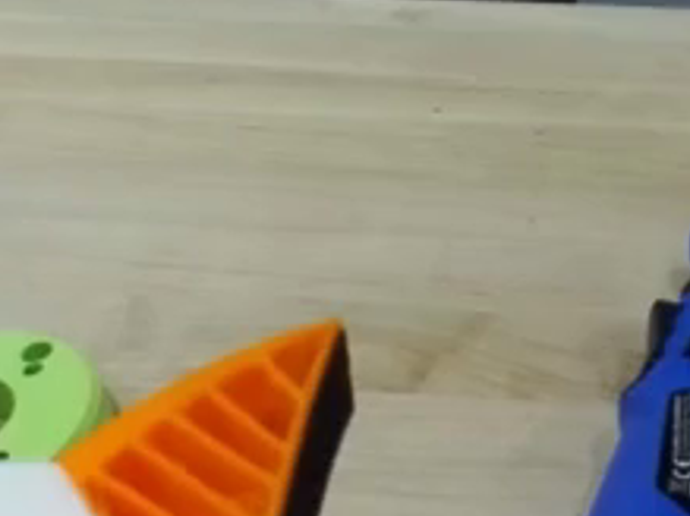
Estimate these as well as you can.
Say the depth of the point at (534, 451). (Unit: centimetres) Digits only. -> 38.0
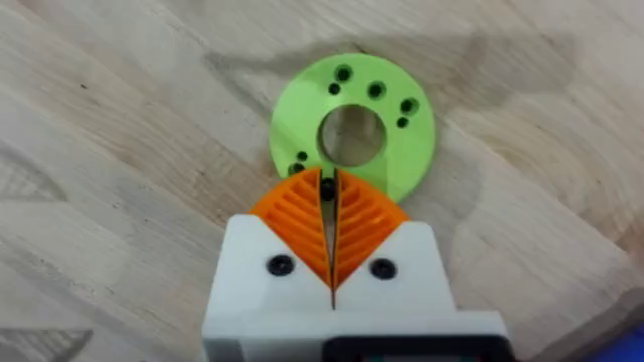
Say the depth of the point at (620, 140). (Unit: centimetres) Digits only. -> 21.7
